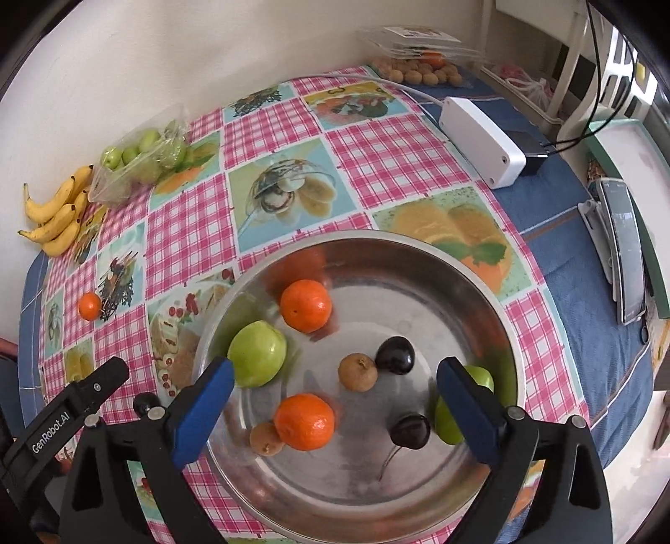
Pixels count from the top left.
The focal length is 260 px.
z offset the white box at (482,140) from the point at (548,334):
3 centimetres
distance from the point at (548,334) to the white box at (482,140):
19 centimetres
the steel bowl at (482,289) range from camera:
15 centimetres
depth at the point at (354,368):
16 centimetres
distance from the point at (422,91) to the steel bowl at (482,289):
32 centimetres
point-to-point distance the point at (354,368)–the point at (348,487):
10 centimetres
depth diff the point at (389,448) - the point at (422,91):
-12 centimetres
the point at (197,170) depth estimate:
27 centimetres
